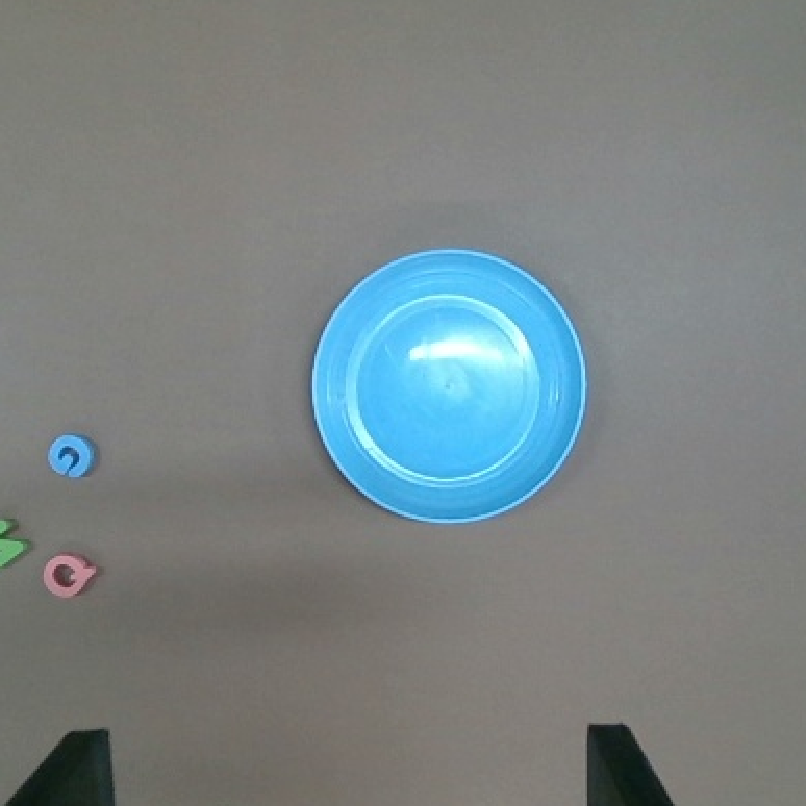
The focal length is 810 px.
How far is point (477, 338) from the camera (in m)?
0.598
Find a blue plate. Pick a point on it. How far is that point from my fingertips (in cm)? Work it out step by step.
Where the fingertips would meet: at (349, 740), depth ≈ 16.4 cm
Blue plate: at (450, 375), depth ≈ 60.0 cm
Forward = object depth − fingertip depth = 60.0 − 16.4 = 43.6 cm
Right of the fingertips ≈ 4.7 cm
Down from the fingertips ≈ -11.2 cm
Straight-line distance = √(forward² + right² + down²) = √(43.6² + 4.7² + (-11.2)²) = 45.3 cm
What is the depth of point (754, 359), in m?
0.602
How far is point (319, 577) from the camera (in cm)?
61.9
